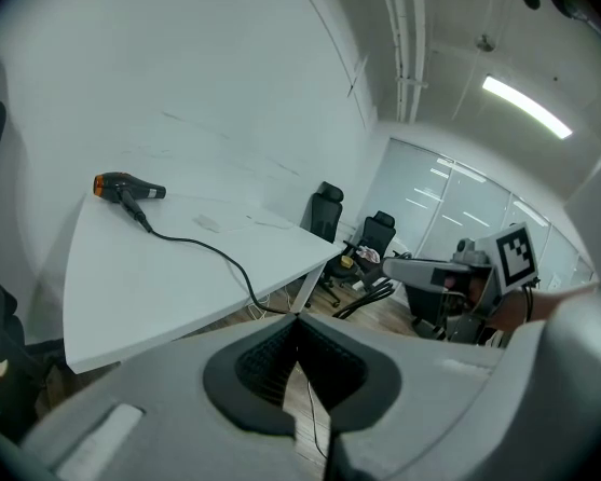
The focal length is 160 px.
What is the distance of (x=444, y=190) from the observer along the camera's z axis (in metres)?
1.975

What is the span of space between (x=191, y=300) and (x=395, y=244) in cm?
275.7

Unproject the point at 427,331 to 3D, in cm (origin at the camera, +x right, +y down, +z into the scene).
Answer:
(168.9, 123.0, 169.2)

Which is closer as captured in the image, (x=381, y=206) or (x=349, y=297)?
(x=349, y=297)

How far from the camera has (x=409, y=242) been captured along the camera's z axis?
90.58 inches

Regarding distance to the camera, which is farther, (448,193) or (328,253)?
(448,193)

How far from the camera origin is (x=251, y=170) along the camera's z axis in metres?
0.855

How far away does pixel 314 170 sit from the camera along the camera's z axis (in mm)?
1390

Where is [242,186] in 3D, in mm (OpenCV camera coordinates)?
(-327, -305, 854)

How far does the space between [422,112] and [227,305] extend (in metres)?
3.501

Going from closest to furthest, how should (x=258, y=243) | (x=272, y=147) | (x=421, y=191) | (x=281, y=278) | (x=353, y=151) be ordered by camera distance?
(x=281, y=278) → (x=258, y=243) → (x=272, y=147) → (x=353, y=151) → (x=421, y=191)

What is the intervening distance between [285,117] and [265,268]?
3.080 ft

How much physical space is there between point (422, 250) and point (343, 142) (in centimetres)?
199.8

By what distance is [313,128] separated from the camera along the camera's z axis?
1.104 metres

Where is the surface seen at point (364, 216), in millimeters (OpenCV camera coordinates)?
(1051, -398, 2564)

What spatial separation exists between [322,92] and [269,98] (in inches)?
22.07

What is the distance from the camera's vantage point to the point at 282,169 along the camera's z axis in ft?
3.448

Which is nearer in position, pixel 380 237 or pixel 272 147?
pixel 272 147

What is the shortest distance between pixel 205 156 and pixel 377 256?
222.0cm

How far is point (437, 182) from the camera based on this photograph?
200.9cm

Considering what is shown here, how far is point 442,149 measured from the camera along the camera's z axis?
1.867 m

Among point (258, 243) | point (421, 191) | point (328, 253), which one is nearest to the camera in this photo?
point (258, 243)

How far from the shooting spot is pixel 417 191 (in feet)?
7.116
